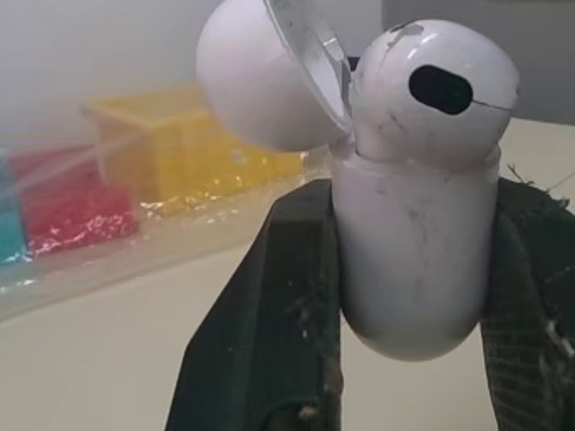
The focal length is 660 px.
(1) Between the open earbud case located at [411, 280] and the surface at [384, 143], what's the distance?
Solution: 17 mm.
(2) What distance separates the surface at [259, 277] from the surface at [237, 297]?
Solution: 3 mm.
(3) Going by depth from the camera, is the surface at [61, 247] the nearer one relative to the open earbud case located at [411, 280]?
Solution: No.
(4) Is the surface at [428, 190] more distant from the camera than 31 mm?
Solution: Yes.
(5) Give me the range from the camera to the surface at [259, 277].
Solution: 72 mm.
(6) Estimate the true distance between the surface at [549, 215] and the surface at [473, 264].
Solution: 11 mm.
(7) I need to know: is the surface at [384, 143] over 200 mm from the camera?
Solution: No.
